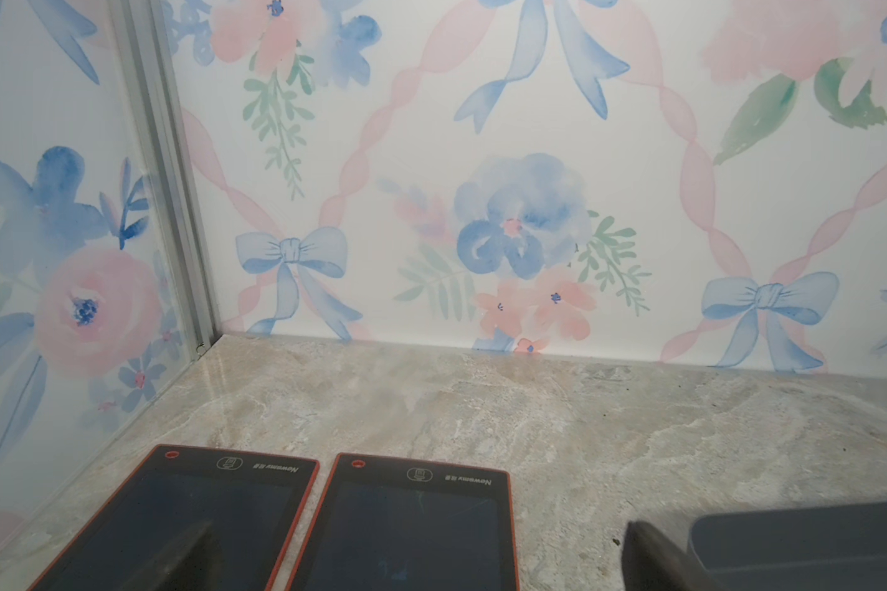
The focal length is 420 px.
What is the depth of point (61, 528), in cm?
29.7
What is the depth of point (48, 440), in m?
0.367
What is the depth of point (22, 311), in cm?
34.0
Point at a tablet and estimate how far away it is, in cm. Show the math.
Pixel: (404, 581)
Opposite edges: (299, 561), (516, 561)
Size in pixels = 516 - 299 = 217 px
Actual size ≈ 14.2 cm
Depth = focal length × actual size / size in pixels = 420 × 14.2 / 217 = 27.5 cm
